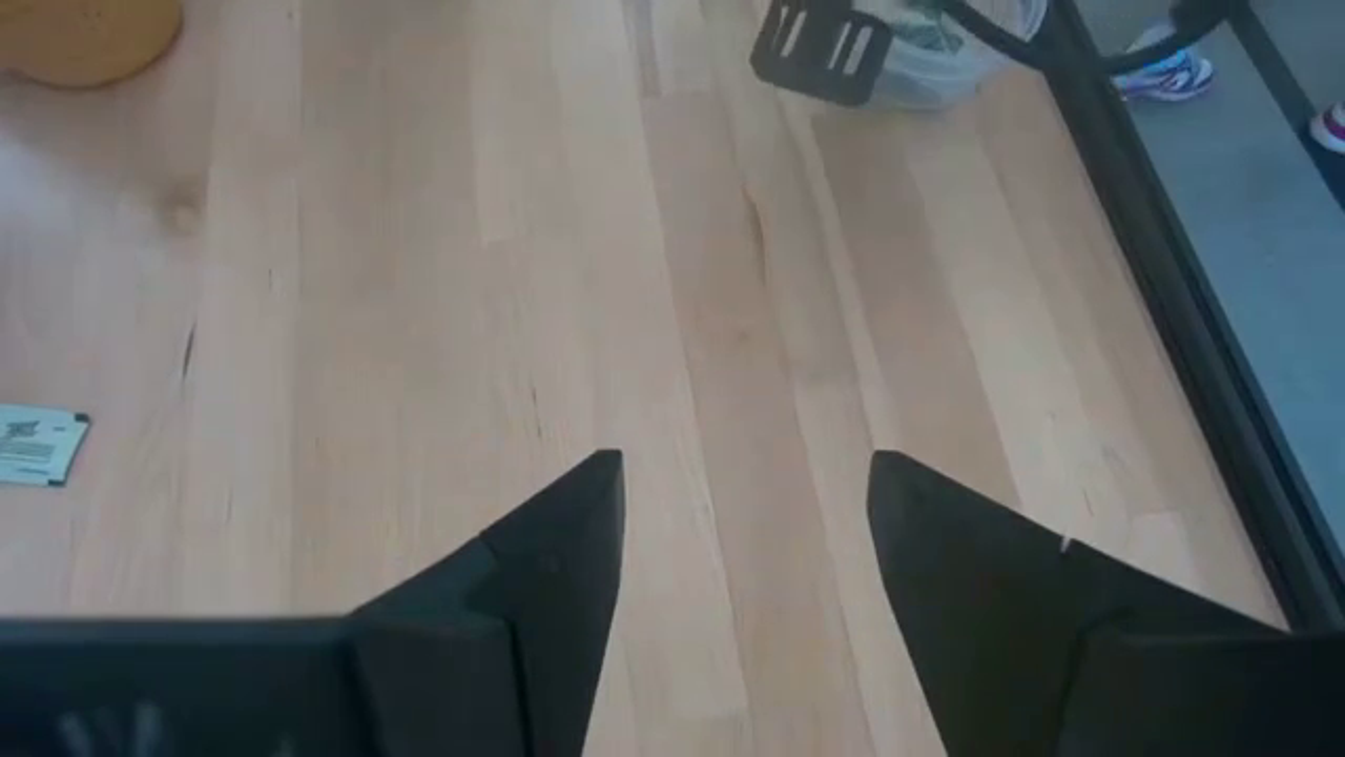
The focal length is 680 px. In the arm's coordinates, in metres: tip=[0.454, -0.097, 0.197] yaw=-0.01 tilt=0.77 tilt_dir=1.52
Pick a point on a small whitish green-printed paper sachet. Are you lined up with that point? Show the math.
Small whitish green-printed paper sachet: pixel (45, 432)
Where the gripper would land if it went straight down: (683, 601)
Offset right in the image ≈ -0.295 m
Offset up in the image ≈ 0.072 m
Image right, in the arm's axes = (cos(yaw), sin(yaw)) = (cos(-0.01), sin(-0.01)) = (1.000, -0.010)
Image up, in the arm's axes = (-sin(yaw), cos(yaw)) = (0.010, 1.000)
Move = offset right × image right + offset up × image up = -0.295 × (1.000, -0.010) + 0.072 × (0.010, 1.000) = (-0.294, 0.075) m
Target = tip + move = (0.454, -0.097) + (-0.294, 0.075) = (0.160, -0.022) m
Length of the move = √((-0.294)² + 0.075²) = 0.303 m
Lined up (within 0.02 m)? 0.303 ≥ 0.02, so no
